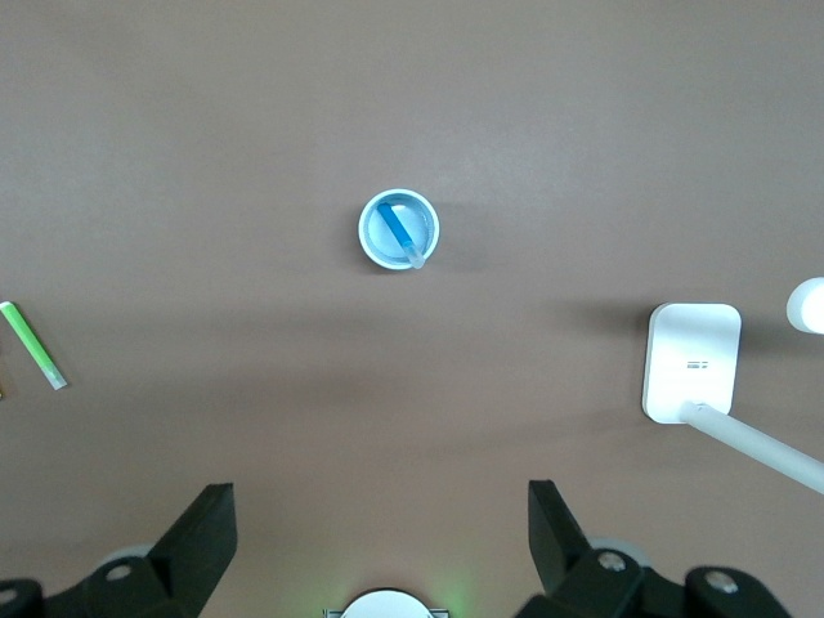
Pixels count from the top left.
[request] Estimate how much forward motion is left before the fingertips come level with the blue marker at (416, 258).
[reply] Approximately 41.1 cm.
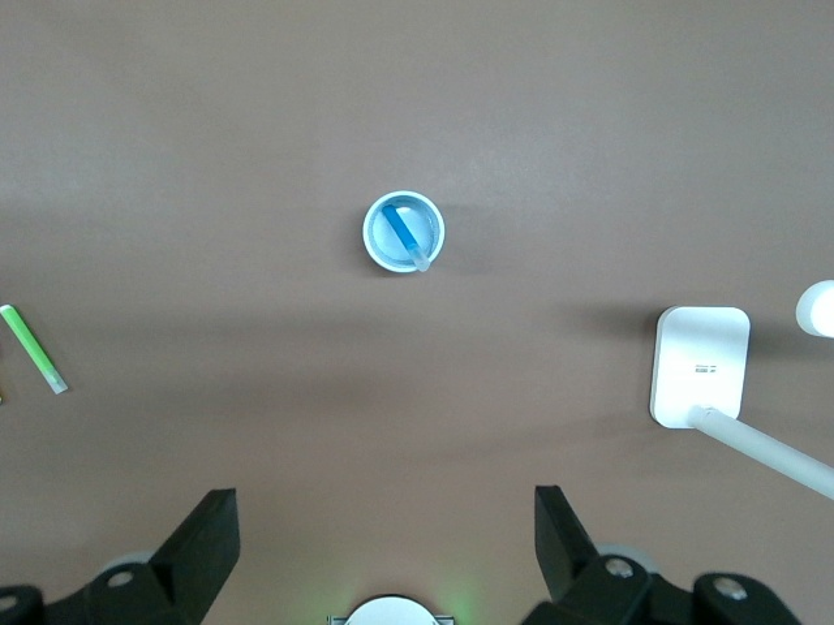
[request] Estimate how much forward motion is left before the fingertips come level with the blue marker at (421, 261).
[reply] Approximately 41.1 cm.
